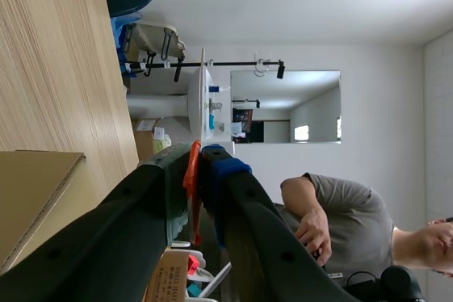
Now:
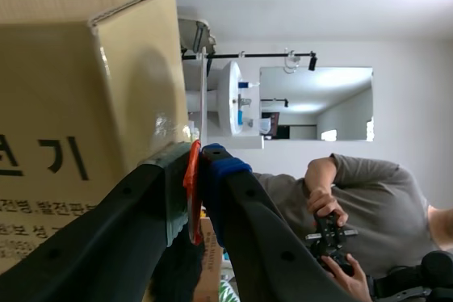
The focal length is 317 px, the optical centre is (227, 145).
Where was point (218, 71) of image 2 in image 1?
[188, 75]
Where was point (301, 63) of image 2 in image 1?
[270, 68]
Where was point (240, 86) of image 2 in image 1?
[210, 91]
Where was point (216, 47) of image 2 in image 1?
[185, 51]
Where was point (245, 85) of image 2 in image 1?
[216, 89]
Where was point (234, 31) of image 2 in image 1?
[203, 35]
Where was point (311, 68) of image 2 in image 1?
[279, 76]
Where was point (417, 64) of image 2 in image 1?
[382, 67]
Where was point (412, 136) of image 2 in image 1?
[378, 138]
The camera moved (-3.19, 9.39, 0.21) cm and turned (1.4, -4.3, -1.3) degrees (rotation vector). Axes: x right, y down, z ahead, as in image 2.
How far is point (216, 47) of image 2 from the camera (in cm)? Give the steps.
Same point in image 1: (185, 51)
Lens distortion: small
Without the rotation = (185, 51) rotated by (-1.4, 4.3, 1.3) degrees = (211, 59)
Disparity in y = 59 - 47 = 12 px
Pixels from centre = 59 - 145 = -86 px
Depth = (focal length * move down - pixels from centre * move ahead) / disparity = (317 * 9.39 - (-86) * 0.21) / 12 = (2976.63 - (-18.06)) / 12 = 2994.69 / 12 = 249.6 cm
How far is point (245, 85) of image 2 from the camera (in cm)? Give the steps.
Same point in image 1: (216, 89)
Lens distortion: small
Without the rotation = (216, 89) rotated by (-1.4, 4.3, 1.3) degrees = (241, 97)
Disparity in y = 97 - 85 = 12 px
Pixels from centre = 97 - 145 = -48 px
Depth = (focal length * move down - pixels from centre * move ahead) / disparity = (317 * 9.39 - (-48) * 0.21) / 12 = (2976.63 - (-10.08)) / 12 = 2986.71 / 12 = 248.9 cm
